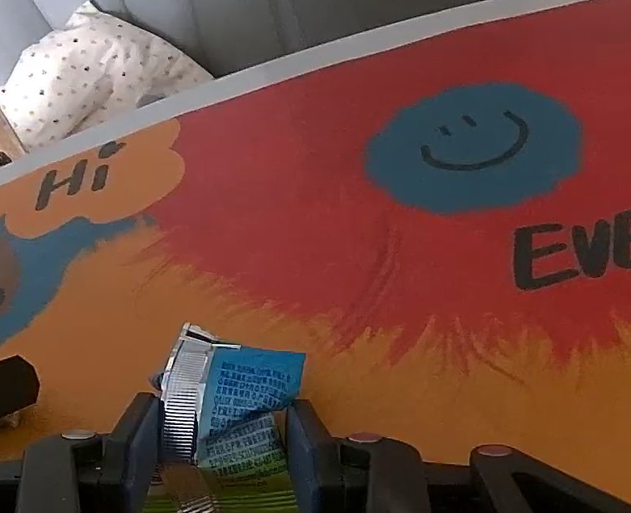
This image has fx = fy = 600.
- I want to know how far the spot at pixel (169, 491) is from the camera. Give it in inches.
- 5.2in
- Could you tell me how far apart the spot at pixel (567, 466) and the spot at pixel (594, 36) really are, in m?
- 0.237m
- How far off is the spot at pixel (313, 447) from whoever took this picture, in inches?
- 4.1in
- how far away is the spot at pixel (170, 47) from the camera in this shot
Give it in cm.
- 80.6cm
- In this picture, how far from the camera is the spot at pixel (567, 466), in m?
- 0.144m
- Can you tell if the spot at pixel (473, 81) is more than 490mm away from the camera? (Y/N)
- N
